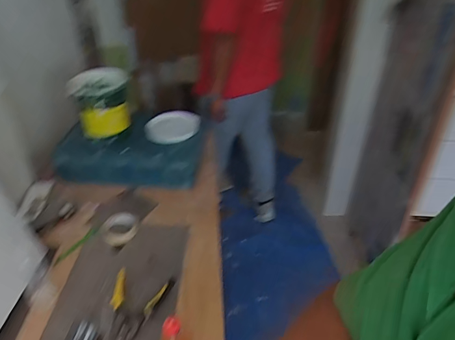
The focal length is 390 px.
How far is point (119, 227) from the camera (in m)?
1.16
